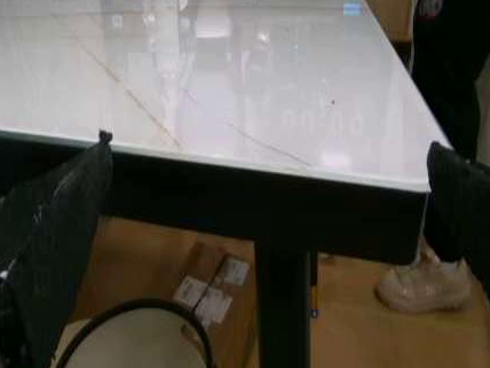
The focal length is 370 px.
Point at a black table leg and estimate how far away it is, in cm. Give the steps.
Location: (283, 271)
Edge pixels: (259, 320), (308, 320)
Apparent size = 308 − 259 = 49 px
Real size ≈ 4.1 cm
Distance = focal length × real size ÷ apparent size = 370 × 4.1 ÷ 49 = 31.0 cm
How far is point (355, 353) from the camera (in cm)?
104.3
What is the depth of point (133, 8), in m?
0.533
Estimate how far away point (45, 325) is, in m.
0.078
